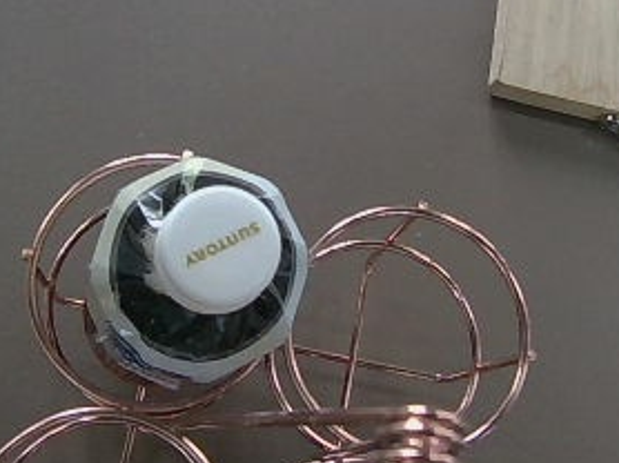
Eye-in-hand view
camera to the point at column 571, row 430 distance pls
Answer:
around 48.7 centimetres
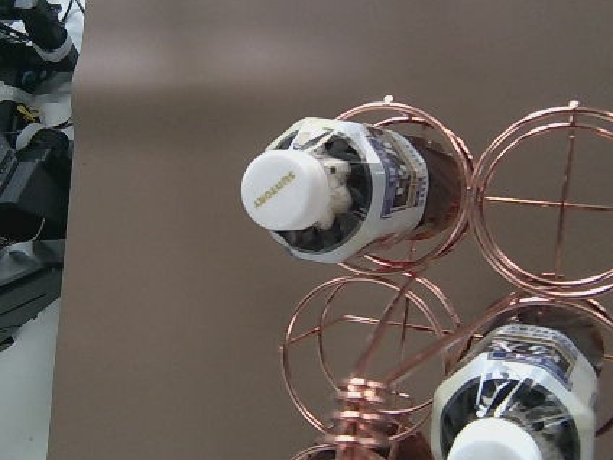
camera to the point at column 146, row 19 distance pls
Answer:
around 61.7 centimetres
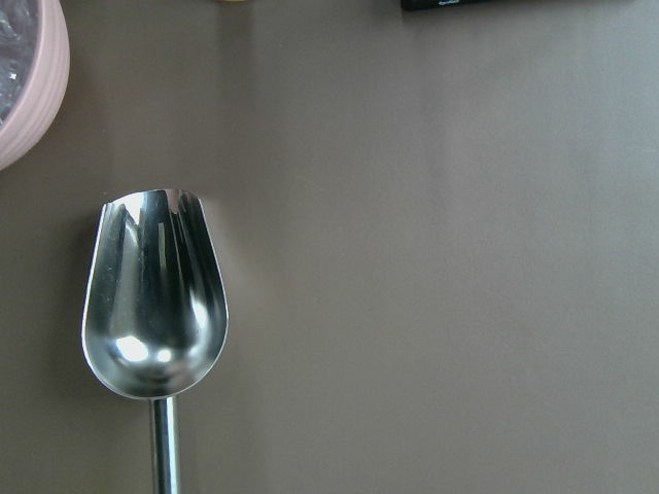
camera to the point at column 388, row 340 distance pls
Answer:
around 36.2 centimetres
